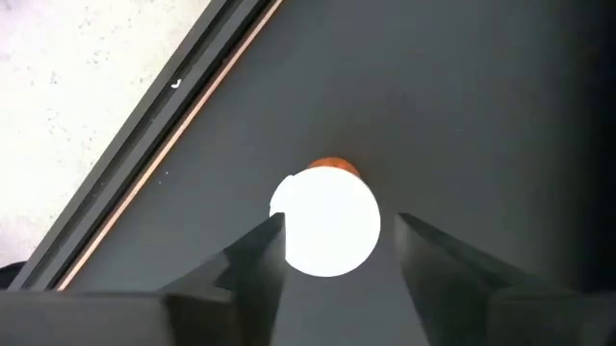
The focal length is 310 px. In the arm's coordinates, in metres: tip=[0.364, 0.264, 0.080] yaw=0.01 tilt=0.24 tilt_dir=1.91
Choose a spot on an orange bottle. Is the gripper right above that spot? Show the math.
Orange bottle: pixel (325, 220)
Where the gripper would land: (339, 226)
Offset right in the picture ≈ -0.005 m
Offset up in the picture ≈ 0.002 m
Picture right, in the arm's axes = (cos(yaw), sin(yaw)) = (cos(0.01), sin(0.01)) = (1.000, 0.010)
Picture up, in the arm's axes = (-sin(yaw), cos(yaw)) = (-0.010, 1.000)
Move = offset right * picture right + offset up * picture up = -0.005 * (1.000, 0.010) + 0.002 * (-0.010, 1.000) = (-0.005, 0.002) m
New position = tip + move = (0.364, 0.264) + (-0.005, 0.002) = (0.359, 0.266) m
Distance to move = sqrt((-0.005)^2 + 0.002^2) = 0.005 m
Lined up (within 0.02 m)? 0.005 < 0.02, so yes
